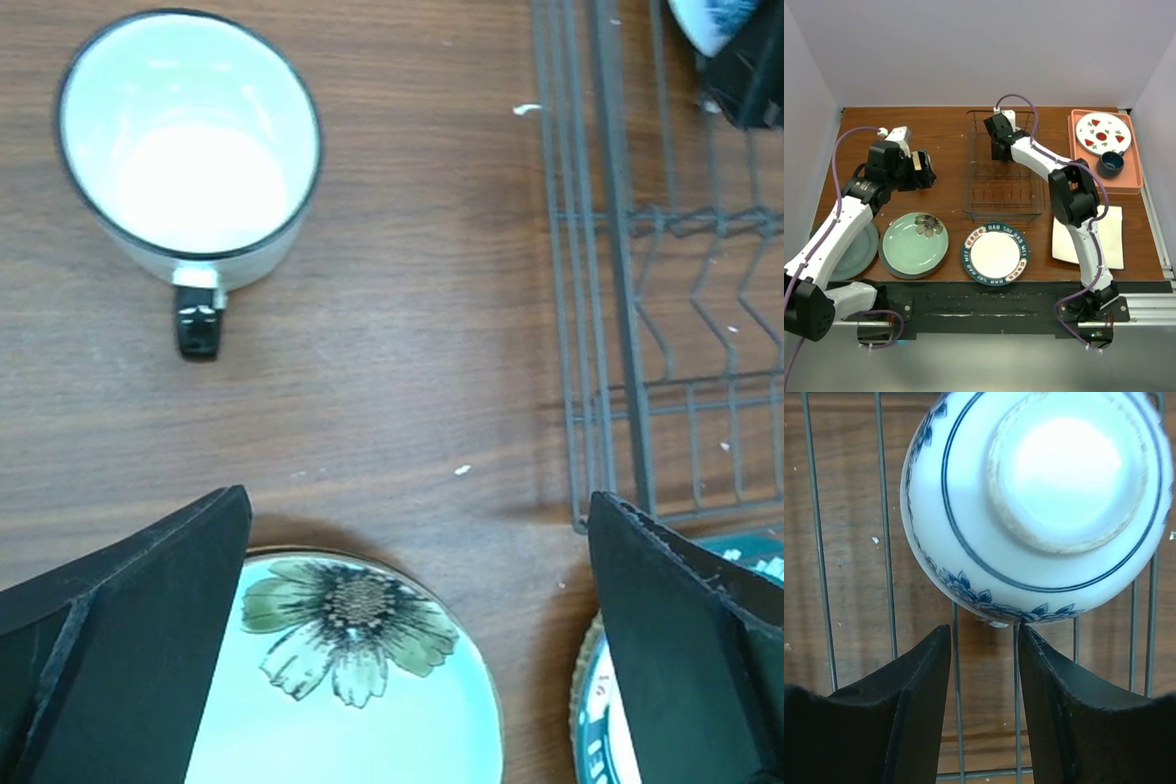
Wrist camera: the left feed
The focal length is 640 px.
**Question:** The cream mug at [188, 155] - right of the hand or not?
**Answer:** nope

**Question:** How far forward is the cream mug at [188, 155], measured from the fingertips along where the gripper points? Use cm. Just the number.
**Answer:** 19.4

